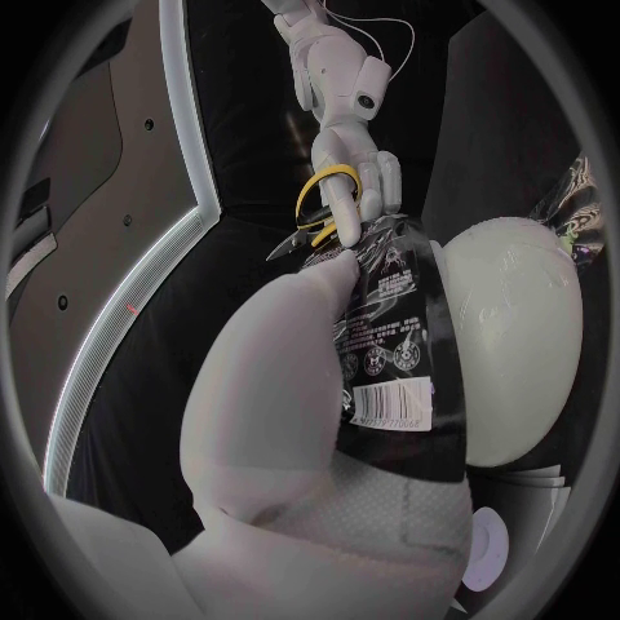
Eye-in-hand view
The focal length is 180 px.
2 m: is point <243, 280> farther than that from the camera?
No.
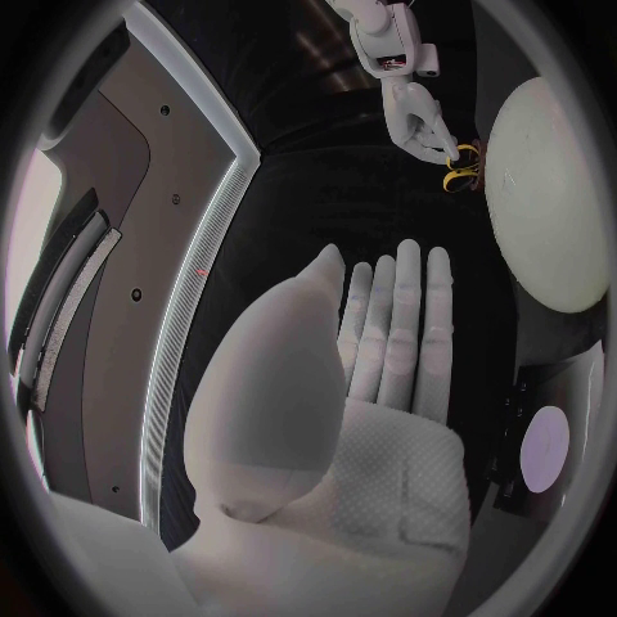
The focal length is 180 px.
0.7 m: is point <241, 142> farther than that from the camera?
Yes.
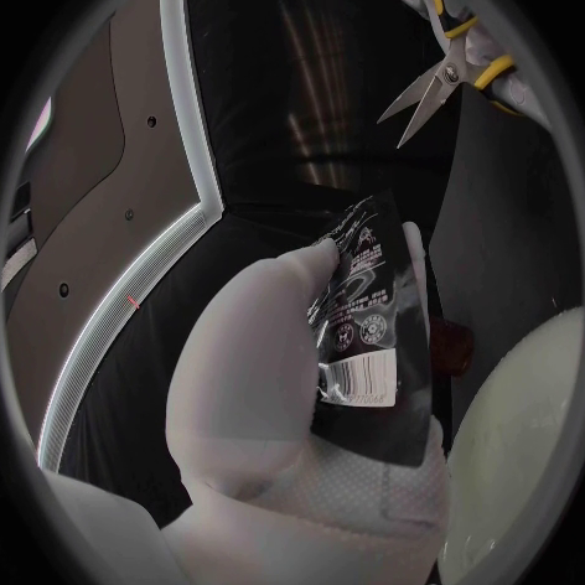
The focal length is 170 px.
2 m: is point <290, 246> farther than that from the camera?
No.
